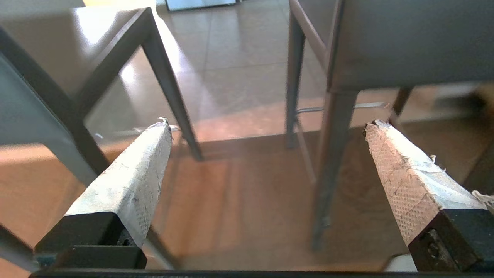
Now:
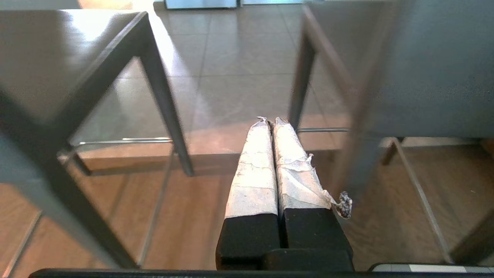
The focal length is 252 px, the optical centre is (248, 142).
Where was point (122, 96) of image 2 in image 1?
[132, 95]
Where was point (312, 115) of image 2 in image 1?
[310, 98]
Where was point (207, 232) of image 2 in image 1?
[217, 210]
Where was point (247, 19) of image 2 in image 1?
[246, 13]
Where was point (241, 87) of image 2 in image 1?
[244, 78]
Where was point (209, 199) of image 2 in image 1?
[217, 181]
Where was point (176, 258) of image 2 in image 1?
[190, 234]
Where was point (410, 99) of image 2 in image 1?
[370, 52]
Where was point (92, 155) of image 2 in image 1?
[108, 147]
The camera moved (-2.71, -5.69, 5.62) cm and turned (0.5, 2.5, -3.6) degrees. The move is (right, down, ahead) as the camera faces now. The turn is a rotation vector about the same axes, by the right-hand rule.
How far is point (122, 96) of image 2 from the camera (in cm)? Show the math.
In image 1: (132, 95)
Lens distortion: small
Without the rotation = (132, 95) rotated by (-0.5, -2.5, 3.6) degrees = (122, 89)
Disparity in y = 89 - 96 = -7 px, too small to triangulate
Depth by eye ≈ 130.1 cm
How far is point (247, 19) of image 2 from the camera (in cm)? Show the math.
In image 1: (246, 13)
Lens distortion: small
Without the rotation = (246, 13) rotated by (-0.5, -2.5, 3.6) degrees = (243, 15)
Disparity in x = 243 - 247 = -4 px, too small to triangulate
Depth by eye ≈ 206.0 cm
